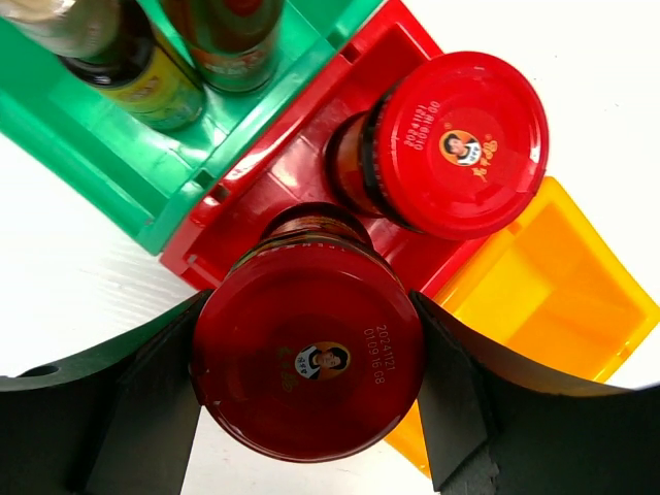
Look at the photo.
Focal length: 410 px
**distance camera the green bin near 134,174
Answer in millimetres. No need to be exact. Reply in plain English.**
Depth: 240 millimeters.

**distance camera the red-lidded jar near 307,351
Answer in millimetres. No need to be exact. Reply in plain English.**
Depth: 106 millimeters.

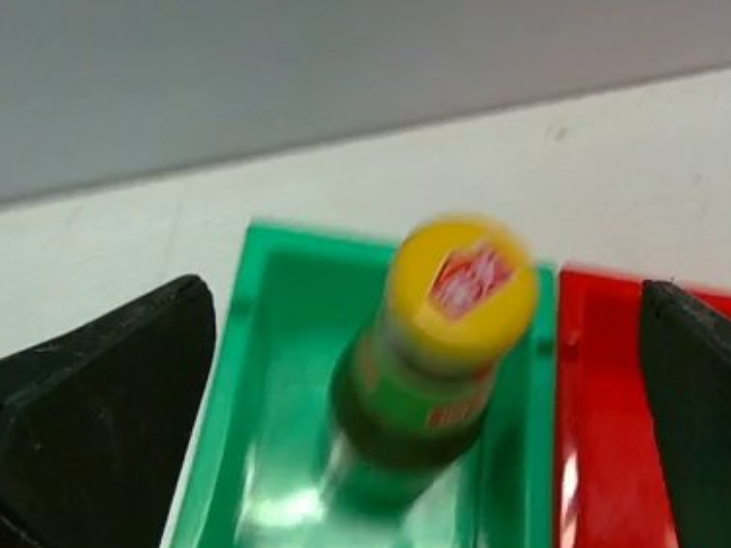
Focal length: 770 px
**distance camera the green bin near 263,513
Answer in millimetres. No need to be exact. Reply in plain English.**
Depth: 318 millimeters.

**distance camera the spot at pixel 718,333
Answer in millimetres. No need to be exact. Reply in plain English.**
Depth: 106 millimeters.

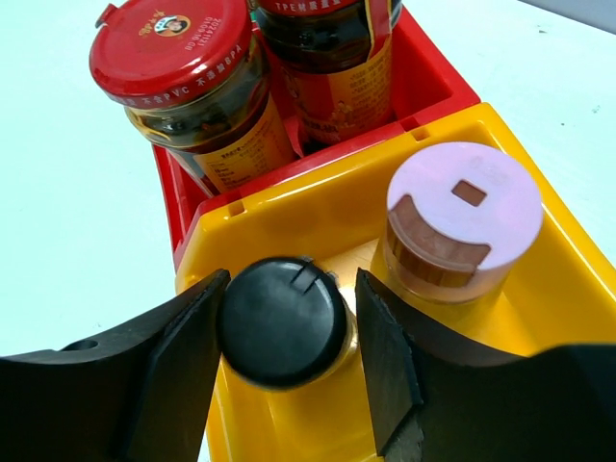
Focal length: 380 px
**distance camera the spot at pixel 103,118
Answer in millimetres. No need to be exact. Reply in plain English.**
Depth: 339 millimeters.

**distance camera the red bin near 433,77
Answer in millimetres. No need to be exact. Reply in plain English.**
Depth: 186 millimeters.

